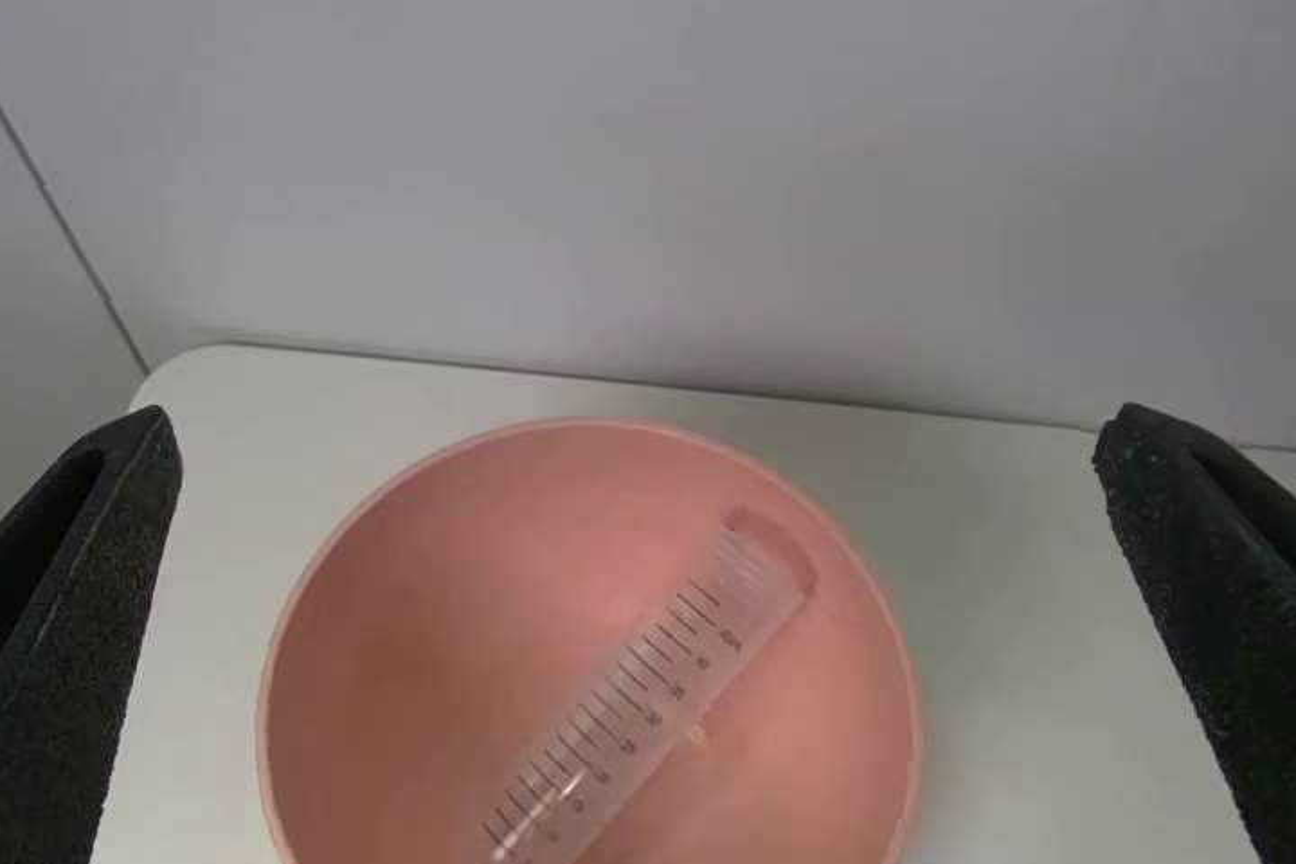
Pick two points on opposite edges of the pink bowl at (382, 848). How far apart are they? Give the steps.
Physical size ≈ 14.8 cm
Edge pixels: (261, 734), (917, 734)
Apparent size = 917 − 261 = 656 px
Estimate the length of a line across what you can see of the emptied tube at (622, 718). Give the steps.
Physical size ≈ 2.6 cm
Edge pixels: (586, 686), (667, 758)
Apparent size = √((667 − 586)² + (758 − 686)²) = 108 px
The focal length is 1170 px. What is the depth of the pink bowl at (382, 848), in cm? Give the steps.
Depth = focal length × physical size / apparent size = 1170 × 14.8 / 656 = 26.4 cm
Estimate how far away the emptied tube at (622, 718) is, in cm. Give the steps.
Depth = focal length × physical size / apparent size = 1170 × 2.6 / 108 = 28.2 cm
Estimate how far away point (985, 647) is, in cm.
34.6
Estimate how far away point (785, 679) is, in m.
0.30
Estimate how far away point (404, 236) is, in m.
0.35
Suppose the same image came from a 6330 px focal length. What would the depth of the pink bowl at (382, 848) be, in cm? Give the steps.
Depth = focal length × physical size / apparent size = 6330 × 14.8 / 656 = 142.8 cm
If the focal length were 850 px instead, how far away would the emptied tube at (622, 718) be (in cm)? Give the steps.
Depth = focal length × physical size / apparent size = 850 × 2.6 / 108 = 20.5 cm
